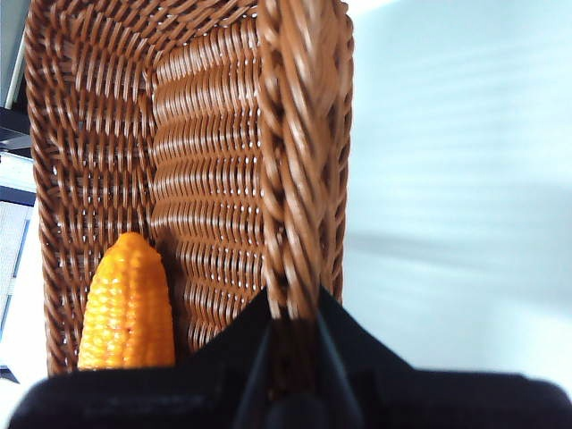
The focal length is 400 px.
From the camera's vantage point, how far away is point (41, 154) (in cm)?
21.4

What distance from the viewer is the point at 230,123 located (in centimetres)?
19.5

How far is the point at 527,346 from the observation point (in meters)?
0.225

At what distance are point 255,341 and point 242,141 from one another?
12.0cm

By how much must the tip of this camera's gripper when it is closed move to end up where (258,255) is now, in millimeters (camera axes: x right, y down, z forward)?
(-16, -11, 56)

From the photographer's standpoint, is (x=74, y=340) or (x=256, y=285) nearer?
(x=256, y=285)

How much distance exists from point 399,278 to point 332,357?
0.685 ft

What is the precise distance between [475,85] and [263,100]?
0.225 m

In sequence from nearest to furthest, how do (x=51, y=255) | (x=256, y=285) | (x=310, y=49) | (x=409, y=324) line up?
(x=310, y=49) → (x=256, y=285) → (x=51, y=255) → (x=409, y=324)

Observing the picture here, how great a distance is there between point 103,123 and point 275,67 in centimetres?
16.6

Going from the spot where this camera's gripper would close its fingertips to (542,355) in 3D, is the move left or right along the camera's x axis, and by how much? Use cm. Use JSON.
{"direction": "right", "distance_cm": 13.4}

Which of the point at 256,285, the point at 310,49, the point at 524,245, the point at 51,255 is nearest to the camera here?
the point at 310,49

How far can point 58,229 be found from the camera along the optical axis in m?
0.217

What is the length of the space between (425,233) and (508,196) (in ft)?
0.184

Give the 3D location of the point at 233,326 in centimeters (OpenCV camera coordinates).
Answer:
(-1.4, 2.7, 9.7)

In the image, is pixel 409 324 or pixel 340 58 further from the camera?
pixel 409 324

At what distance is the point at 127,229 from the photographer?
0.234 meters

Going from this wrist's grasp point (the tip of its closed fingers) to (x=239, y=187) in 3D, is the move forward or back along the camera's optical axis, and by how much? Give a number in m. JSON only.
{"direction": "forward", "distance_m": 0.065}

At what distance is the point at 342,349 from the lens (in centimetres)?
8.7

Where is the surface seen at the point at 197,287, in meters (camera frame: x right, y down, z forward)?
(-0.049, 0.038, 0.206)

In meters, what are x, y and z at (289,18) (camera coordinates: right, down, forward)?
(-0.001, -0.047, 0.098)

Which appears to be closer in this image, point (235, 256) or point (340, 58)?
point (340, 58)

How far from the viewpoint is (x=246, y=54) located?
0.623 ft

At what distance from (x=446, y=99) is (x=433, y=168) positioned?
5.1 cm

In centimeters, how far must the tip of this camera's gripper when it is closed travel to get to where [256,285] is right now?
5.9

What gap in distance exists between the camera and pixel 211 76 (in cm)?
20.5

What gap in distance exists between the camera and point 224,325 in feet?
0.630
